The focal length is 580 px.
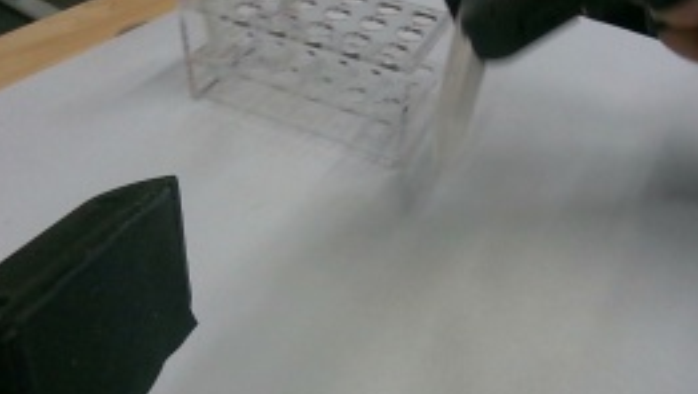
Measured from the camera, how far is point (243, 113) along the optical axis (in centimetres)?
39.6

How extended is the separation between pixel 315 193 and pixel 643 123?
249mm

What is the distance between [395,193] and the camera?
1.135 ft

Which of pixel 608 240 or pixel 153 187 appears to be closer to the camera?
pixel 153 187

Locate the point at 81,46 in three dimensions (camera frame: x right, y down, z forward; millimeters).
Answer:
(-212, -121, 482)

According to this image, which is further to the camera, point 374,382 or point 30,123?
point 30,123

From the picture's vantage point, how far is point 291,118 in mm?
376

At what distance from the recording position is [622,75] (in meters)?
0.453

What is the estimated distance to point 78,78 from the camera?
41.6 centimetres

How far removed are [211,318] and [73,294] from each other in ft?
0.728

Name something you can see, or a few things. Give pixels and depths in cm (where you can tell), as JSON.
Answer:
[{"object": "held tube", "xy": [472, 33], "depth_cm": 20.7}, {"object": "clear rack", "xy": [313, 46]}]

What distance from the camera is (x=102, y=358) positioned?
7.2 centimetres

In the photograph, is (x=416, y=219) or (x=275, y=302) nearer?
(x=275, y=302)

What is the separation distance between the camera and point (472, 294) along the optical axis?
0.963ft

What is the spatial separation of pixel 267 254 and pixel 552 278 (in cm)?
15.2

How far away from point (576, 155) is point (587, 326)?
0.452 ft

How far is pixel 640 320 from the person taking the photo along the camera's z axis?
0.926 ft

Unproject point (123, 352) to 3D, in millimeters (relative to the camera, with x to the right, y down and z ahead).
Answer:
(-28, 19, 76)
